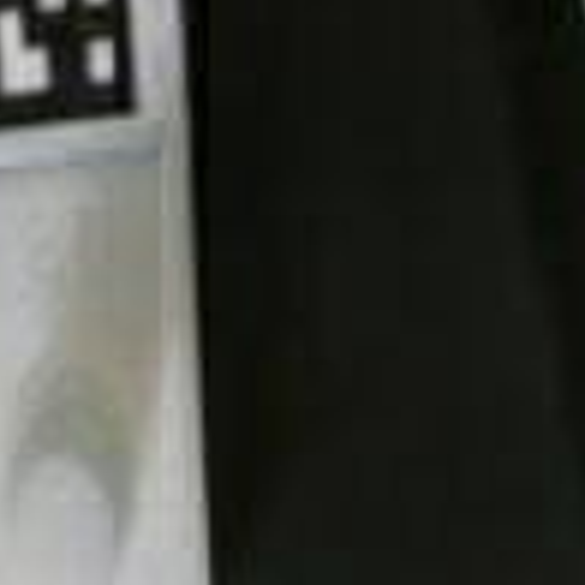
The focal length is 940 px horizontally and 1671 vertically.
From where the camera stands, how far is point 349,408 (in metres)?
0.23

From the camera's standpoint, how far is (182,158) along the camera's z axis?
110 millimetres

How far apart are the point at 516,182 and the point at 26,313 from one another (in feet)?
0.46

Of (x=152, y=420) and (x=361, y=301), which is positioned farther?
(x=361, y=301)

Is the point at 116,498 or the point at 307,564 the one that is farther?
the point at 307,564

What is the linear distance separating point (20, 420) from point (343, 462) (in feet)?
0.42

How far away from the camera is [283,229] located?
0.22m

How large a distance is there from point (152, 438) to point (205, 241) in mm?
101

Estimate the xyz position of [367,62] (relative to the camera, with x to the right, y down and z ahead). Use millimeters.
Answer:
(17, -29, 212)

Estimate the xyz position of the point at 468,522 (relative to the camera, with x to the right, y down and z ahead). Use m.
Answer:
(0.044, 0.032, 0.234)

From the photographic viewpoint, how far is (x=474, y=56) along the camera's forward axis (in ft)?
0.70

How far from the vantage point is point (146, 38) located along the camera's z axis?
10.7 cm

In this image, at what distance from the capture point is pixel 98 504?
0.10 meters

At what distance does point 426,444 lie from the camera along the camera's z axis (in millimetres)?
229

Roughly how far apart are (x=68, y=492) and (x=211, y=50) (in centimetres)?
11.6

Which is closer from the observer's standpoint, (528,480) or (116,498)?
(116,498)

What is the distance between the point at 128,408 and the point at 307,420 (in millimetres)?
114

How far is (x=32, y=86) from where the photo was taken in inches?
4.20

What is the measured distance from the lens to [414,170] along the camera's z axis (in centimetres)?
21.7

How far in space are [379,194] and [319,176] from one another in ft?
0.05

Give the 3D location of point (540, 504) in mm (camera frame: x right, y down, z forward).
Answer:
(61, 30, 235)
